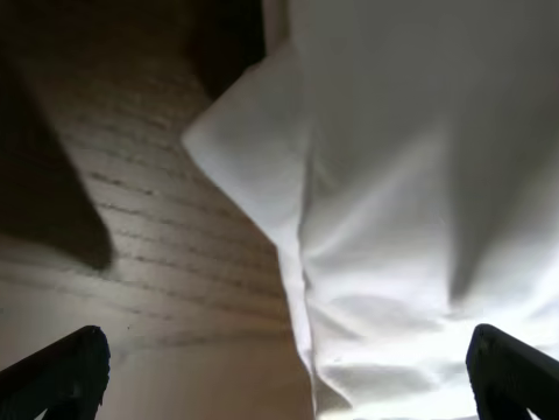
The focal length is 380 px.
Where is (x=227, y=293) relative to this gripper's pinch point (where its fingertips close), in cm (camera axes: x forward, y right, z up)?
(3.5, -1.7, 0.5)

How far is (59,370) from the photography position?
0.250 ft

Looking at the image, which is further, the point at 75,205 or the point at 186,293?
the point at 186,293

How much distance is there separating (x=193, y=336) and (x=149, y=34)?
98mm

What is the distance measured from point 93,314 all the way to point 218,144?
6.7 cm

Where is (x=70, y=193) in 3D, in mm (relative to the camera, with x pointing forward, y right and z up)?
(95, -53, 4)

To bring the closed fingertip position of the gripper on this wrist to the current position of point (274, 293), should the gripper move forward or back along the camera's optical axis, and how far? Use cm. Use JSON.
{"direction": "forward", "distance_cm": 4.2}

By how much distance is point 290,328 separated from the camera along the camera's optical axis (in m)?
0.15

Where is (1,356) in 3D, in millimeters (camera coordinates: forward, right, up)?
(113, -83, -44)

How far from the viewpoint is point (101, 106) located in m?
0.09

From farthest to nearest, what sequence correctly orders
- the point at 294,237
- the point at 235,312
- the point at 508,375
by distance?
the point at 235,312 → the point at 294,237 → the point at 508,375

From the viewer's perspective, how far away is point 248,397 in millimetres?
165

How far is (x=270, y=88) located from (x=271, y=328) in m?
0.09

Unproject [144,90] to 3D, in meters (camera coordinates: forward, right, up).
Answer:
(0.089, -0.032, 0.028)

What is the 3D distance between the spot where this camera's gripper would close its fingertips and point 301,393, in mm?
99

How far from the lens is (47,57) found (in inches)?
3.12

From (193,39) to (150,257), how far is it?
6.2 cm

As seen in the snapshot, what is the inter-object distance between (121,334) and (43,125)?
0.07 metres

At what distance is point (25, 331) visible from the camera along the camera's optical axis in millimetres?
111

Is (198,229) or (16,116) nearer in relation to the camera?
(16,116)

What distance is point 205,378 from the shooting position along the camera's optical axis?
0.488 feet

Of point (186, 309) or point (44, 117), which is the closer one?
point (44, 117)

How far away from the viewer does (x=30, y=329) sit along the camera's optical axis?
0.11m

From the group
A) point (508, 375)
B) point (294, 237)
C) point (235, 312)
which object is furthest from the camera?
point (235, 312)

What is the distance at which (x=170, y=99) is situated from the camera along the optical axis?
0.301 feet

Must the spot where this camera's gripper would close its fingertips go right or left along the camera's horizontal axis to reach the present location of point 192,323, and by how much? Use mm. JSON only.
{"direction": "left", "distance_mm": 30}

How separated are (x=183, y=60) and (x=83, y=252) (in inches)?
2.31
